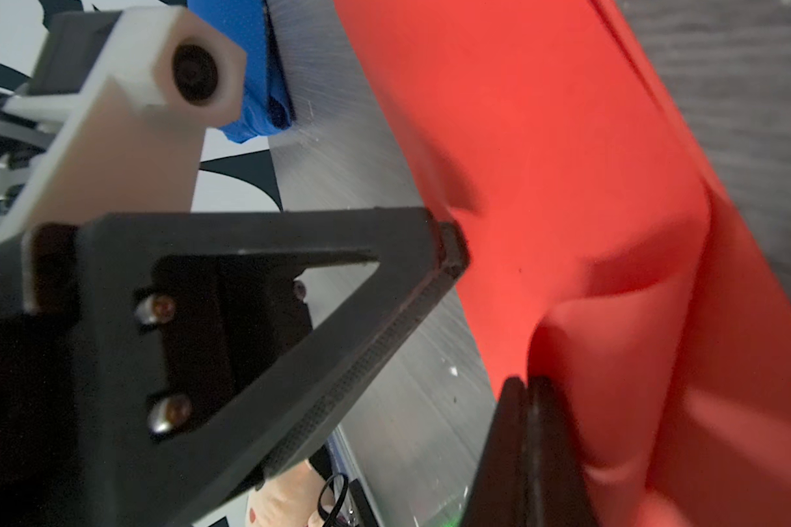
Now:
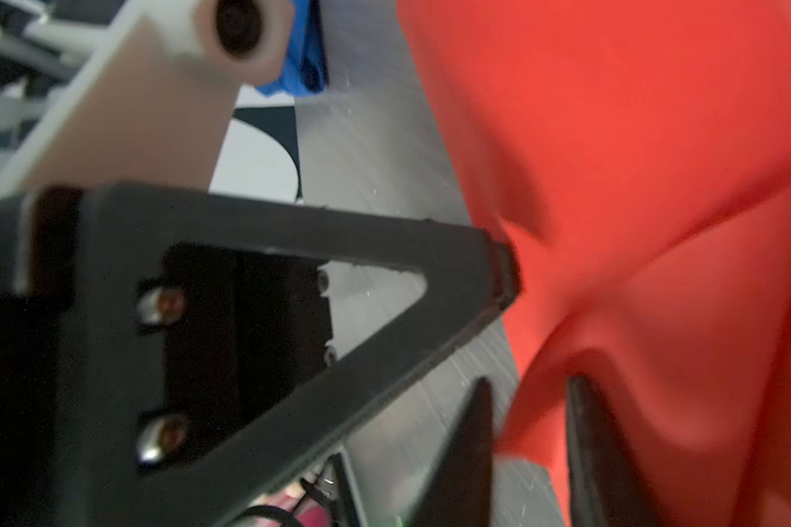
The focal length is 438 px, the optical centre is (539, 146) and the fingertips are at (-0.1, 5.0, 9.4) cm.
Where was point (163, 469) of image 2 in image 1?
[173, 437]
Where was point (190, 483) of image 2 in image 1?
[198, 446]
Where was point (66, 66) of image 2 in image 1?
[44, 133]
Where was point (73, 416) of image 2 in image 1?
[91, 406]
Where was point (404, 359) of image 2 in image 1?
[368, 322]
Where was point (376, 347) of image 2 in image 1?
[343, 315]
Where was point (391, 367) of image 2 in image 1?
[358, 329]
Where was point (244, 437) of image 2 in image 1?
[238, 402]
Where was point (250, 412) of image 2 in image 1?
[241, 384]
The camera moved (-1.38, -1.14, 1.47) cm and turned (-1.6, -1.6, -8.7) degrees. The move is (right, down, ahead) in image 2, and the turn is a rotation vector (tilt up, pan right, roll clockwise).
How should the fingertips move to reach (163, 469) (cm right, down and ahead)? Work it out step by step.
Match in image 1: (173, 437)
Lens distortion: small
With the camera's turn undone = (173, 437) rotated by (1.6, 1.6, 8.7) degrees = (162, 358)
Shift in y = 358 - 469 = -111 px
Pixels from centre = 358 - 146 = 212 px
Depth = (focal length * move down - pixels from centre * move ahead) / shift = (438 * (-1.14) - 212 * 1.47) / (-111) = (-499.32 - 311.64) / (-111) = -810.96 / (-111) = 7.3 cm
Right of the camera ≈ -6.3 cm
Down from the camera ≈ 5.1 cm
Offset = (right, down, depth) - fingertips = (-6.3, 5.1, 7.3) - (-0.1, 5.0, 9.4) = (-6.2, 0.1, -2.1) cm
Between the fingers? no
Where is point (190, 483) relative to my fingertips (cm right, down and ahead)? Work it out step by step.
Match in image 1: (198, 446)
Lens distortion: small
With the camera's turn undone = (198, 446) rotated by (1.6, 1.6, 8.7) degrees = (184, 371)
Shift in y = 371 - 483 = -112 px
Pixels from centre = 371 - 146 = 225 px
Depth = (focal length * move down - pixels from centre * move ahead) / shift = (438 * (-1.14) - 225 * 1.47) / (-112) = (-499.32 - 330.75) / (-112) = -830.07 / (-112) = 7.4 cm
Right of the camera ≈ -5.9 cm
Down from the camera ≈ 5.4 cm
Offset = (right, down, depth) - fingertips = (-5.9, 5.4, 7.4) - (-0.1, 5.0, 9.4) = (-5.8, 0.4, -2.0) cm
Between the fingers? no
